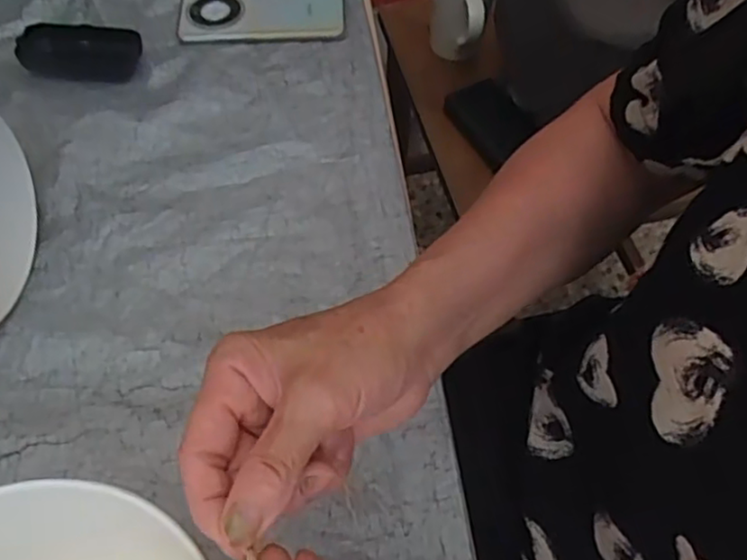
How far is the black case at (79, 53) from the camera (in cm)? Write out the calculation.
Edges: (14, 48), (140, 57)
Physical span: about 11.7 cm
Apparent span = sqrt((140 - 14)^2 + (57 - 48)^2) = 126 px
Focal length: about 660 px
Distance = focal length * physical span / apparent span = 660 * 11.7 / 126 = 61.3 cm
